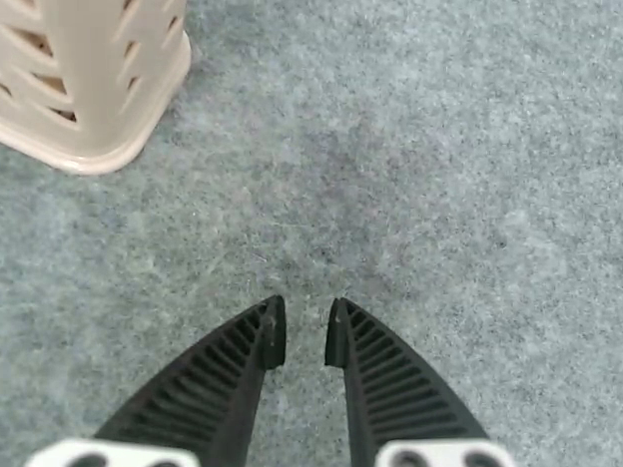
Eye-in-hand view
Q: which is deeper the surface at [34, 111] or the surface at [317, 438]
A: The surface at [317, 438].
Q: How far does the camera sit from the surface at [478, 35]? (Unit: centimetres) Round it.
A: 23 cm.
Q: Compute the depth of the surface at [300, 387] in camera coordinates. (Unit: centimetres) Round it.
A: 15 cm.
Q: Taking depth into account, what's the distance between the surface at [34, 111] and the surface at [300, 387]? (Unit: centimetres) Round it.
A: 12 cm.
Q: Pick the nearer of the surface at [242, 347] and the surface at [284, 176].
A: The surface at [242, 347].
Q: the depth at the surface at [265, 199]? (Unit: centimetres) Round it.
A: 17 cm.
